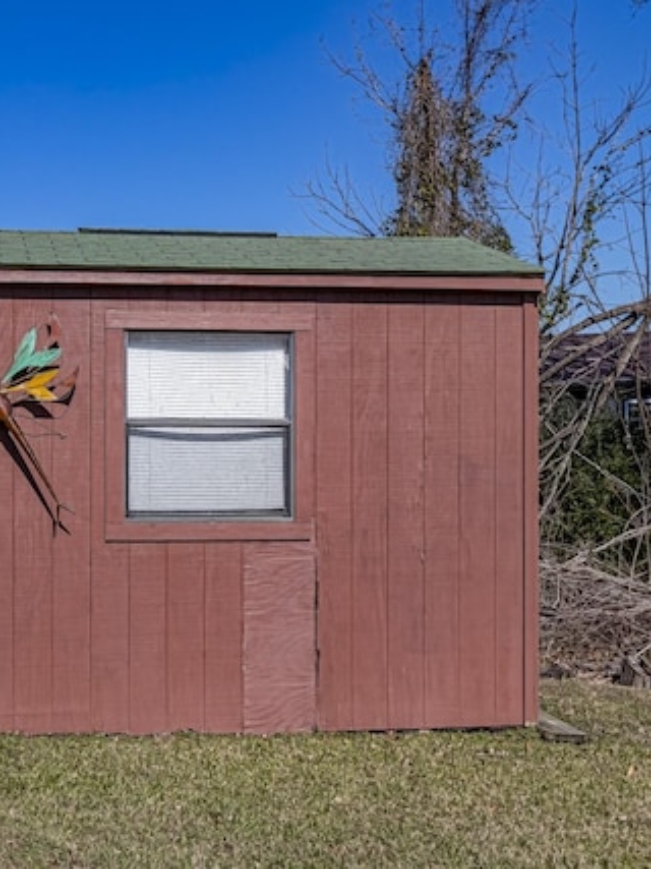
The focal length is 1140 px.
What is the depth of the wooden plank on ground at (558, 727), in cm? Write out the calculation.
Edge pixels: (537, 718), (586, 741)
True size ≈ 24.7 cm
Apparent size = √((586 - 537)² + (741 - 718)²) = 54 px
Depth = focal length × true size / apparent size = 1140 × 24.7 / 54 = 521.4 cm
